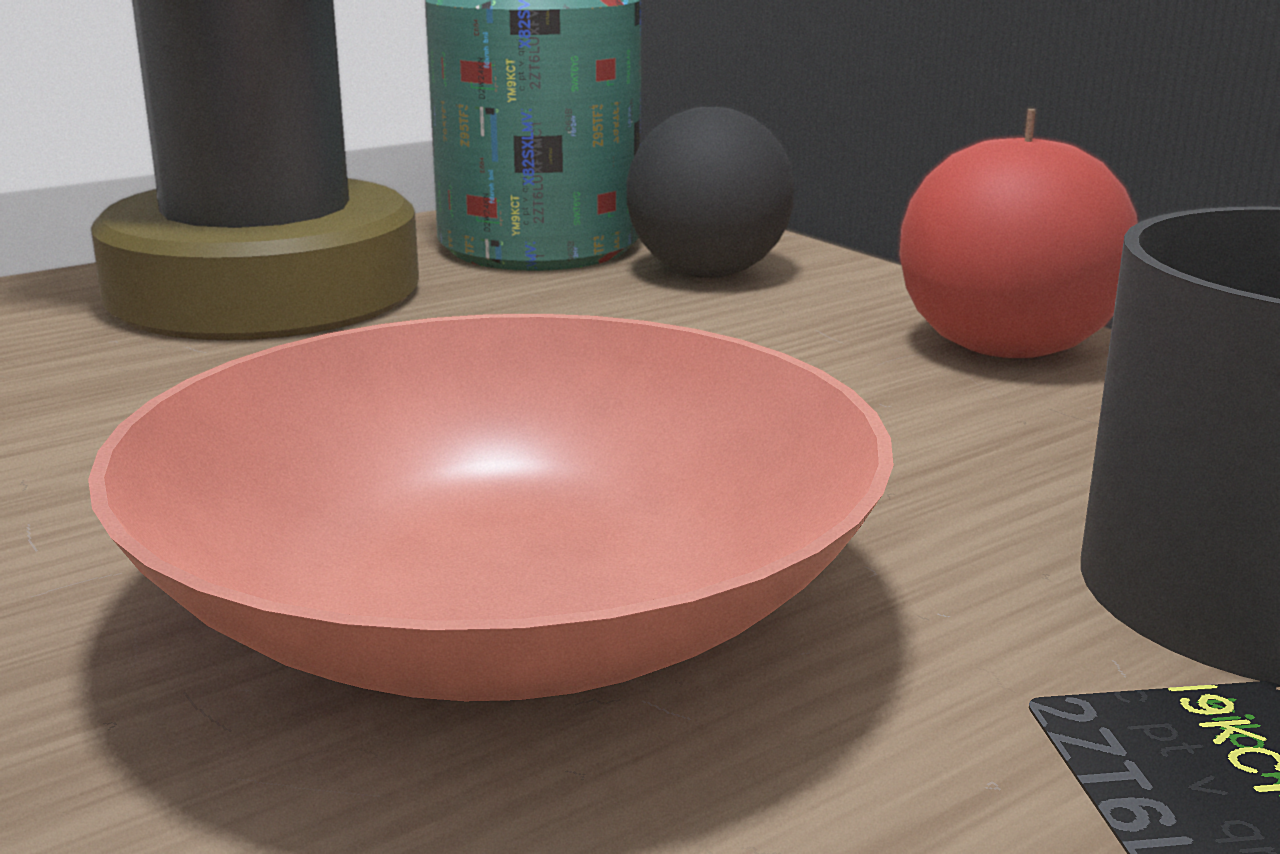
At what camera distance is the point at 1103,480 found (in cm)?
31.4

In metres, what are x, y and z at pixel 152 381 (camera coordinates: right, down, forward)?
(-0.157, -0.015, 0.450)

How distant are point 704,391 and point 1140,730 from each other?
0.140 m

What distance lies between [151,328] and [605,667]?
12.05 inches

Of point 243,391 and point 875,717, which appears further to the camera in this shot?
point 243,391

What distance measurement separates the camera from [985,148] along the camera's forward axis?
0.453m

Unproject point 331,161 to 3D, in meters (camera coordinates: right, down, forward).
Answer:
(-0.112, -0.097, 0.509)

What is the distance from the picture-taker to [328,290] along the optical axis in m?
0.490

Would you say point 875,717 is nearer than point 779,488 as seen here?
Yes

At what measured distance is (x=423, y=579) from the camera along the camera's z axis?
12.56 inches

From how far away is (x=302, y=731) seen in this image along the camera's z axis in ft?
0.888

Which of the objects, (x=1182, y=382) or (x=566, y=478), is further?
(x=566, y=478)

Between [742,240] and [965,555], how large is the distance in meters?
0.221

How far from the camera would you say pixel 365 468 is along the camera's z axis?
355 millimetres

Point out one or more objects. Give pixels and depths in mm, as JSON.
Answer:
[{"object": "bowl", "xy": [492, 498], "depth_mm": 358}]

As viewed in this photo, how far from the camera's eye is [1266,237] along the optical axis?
33.5 cm

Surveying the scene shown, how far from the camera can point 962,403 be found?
434 millimetres

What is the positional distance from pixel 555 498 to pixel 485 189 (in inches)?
9.10
